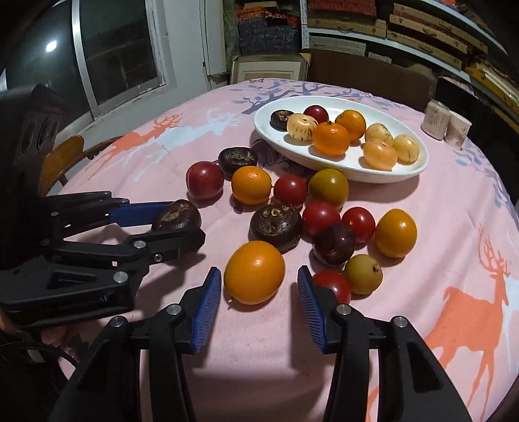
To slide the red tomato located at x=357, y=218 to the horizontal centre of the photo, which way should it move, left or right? Left.
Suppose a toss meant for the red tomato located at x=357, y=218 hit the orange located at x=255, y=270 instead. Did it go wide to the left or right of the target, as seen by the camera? Left.
